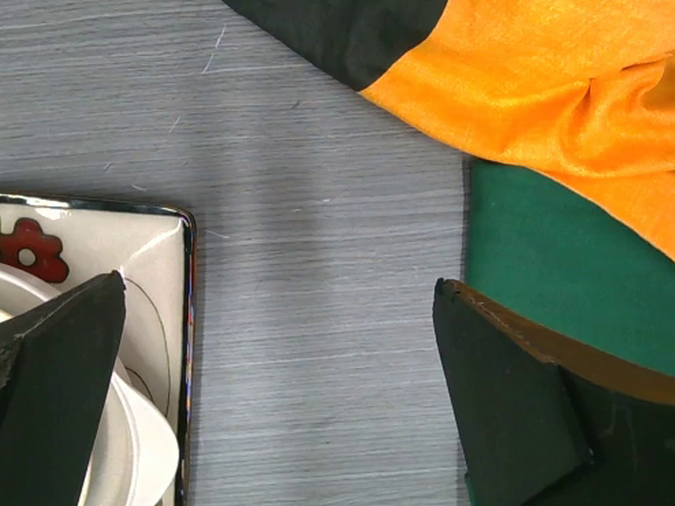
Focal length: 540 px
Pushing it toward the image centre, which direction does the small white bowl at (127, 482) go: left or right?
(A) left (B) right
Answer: (B) right
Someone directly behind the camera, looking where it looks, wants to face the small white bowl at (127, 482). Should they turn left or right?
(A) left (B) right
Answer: (A) left
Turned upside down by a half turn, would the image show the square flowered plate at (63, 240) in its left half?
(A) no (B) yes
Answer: (A) no
